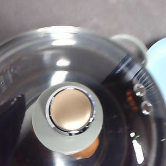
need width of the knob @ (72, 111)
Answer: 39 millimeters
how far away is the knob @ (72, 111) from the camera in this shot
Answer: 229 millimeters
